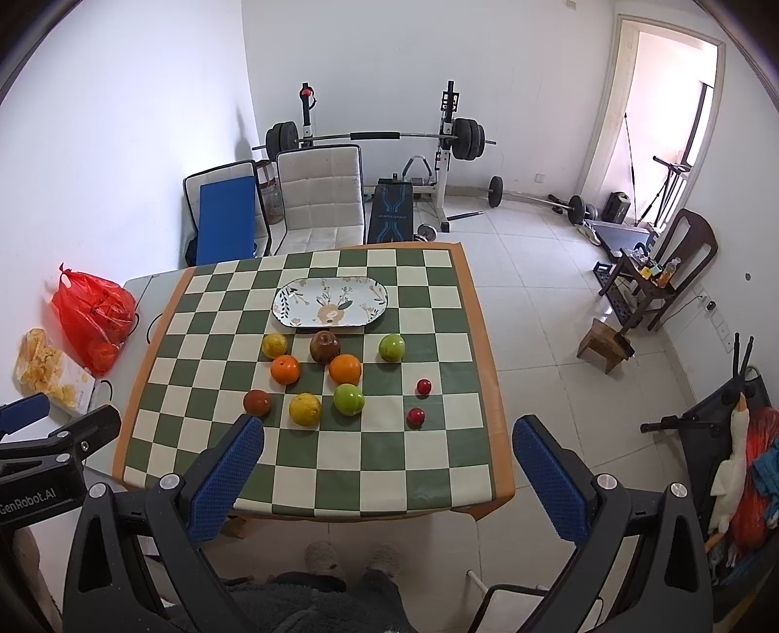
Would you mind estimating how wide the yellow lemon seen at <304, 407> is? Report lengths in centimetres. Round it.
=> Best guess: 6 cm.
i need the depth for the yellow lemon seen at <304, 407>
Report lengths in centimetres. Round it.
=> Around 52 cm.
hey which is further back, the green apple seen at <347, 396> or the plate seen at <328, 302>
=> The plate, by depth.
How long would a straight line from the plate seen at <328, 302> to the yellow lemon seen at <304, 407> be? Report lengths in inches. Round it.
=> About 12 in.
